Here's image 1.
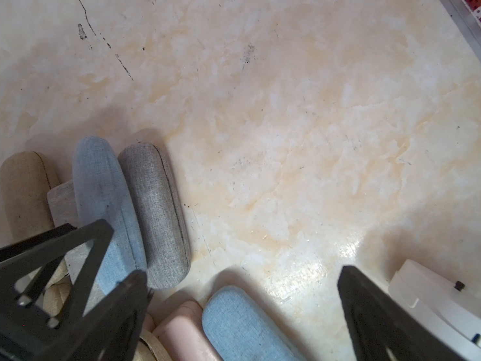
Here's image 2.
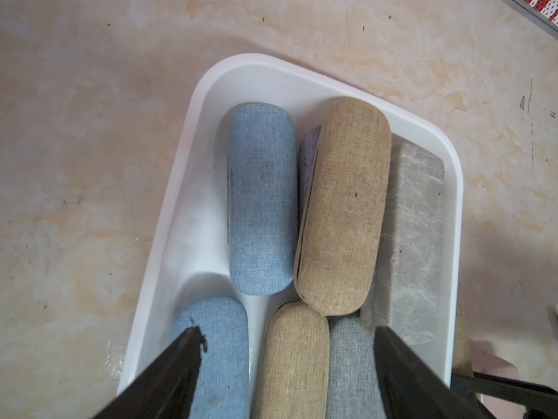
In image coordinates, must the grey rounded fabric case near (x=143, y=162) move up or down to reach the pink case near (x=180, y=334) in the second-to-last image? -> Down
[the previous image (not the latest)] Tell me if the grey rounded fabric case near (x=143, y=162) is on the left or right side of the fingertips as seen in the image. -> Left
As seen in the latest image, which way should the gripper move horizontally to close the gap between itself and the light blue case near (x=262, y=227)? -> Left
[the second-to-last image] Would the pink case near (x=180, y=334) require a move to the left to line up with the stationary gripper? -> No
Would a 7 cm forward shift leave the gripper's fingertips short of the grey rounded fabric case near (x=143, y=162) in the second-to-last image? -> Yes
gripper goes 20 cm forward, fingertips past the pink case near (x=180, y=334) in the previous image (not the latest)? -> Yes
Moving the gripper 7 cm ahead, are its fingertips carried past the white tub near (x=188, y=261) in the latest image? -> No
